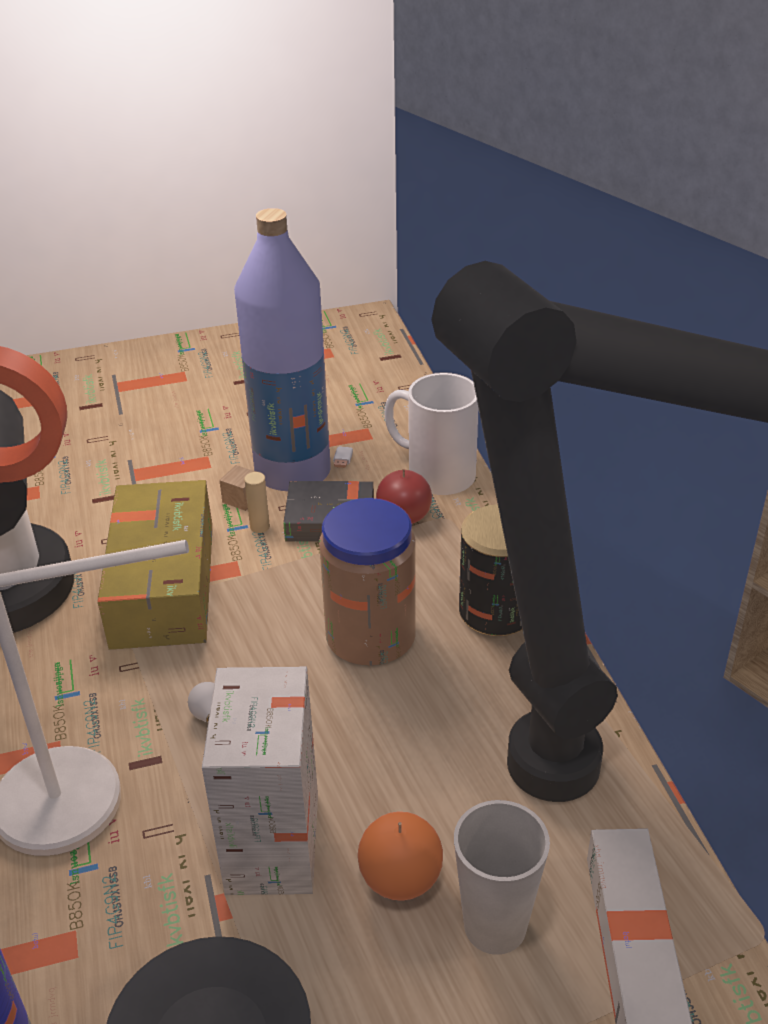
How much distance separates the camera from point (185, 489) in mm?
1215

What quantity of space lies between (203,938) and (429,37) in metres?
4.25

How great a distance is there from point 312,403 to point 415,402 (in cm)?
11.0

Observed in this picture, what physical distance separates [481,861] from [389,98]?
0.99 m

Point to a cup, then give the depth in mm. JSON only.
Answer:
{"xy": [499, 853], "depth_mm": 876}

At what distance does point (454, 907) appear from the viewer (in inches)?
35.61

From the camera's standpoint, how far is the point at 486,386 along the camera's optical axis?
706 millimetres

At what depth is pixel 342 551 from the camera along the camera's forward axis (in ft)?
3.35

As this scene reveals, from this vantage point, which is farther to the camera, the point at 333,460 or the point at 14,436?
the point at 333,460

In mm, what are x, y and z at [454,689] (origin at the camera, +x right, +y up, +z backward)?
(65, -163, -1079)

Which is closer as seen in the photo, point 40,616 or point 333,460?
point 40,616

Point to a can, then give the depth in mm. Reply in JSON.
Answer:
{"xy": [486, 576], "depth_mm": 1082}

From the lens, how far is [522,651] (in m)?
0.94

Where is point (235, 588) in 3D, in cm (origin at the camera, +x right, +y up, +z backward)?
(-15.1, -7.8, -119.2)

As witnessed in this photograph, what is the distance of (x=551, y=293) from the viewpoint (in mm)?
3591

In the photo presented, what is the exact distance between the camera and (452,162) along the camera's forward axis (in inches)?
172.77

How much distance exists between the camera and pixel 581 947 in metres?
0.88

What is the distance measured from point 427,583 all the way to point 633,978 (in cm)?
47.2

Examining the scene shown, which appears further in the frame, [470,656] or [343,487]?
[343,487]
